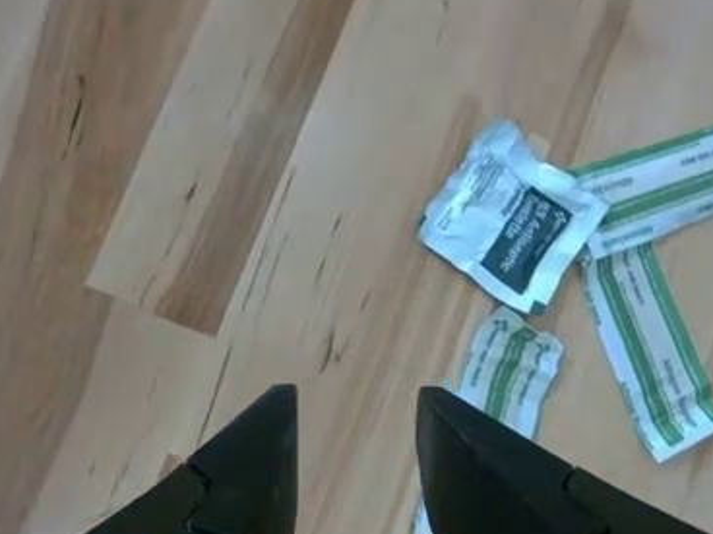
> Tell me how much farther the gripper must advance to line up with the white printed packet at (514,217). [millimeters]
125 millimeters
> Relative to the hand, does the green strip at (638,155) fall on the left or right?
right
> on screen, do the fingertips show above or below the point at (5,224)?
below
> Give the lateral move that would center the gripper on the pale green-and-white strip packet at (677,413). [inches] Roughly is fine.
right 5 inches
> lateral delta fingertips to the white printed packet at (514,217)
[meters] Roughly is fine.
right 0.07 meters
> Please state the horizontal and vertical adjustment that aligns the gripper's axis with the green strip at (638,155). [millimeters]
right 119 millimeters, up 30 millimeters
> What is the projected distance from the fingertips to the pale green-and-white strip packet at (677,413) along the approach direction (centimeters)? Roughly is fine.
12 centimeters
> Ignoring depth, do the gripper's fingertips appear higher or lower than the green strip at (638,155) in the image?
lower
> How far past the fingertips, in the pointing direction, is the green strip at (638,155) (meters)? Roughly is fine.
0.15 meters
